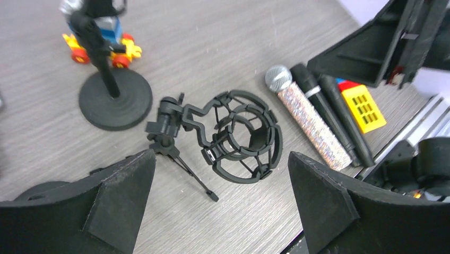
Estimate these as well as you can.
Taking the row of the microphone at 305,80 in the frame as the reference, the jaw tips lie below it.
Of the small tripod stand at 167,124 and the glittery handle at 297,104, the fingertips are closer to the small tripod stand.
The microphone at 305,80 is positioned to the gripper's right.
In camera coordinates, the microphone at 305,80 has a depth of 17.9 inches.
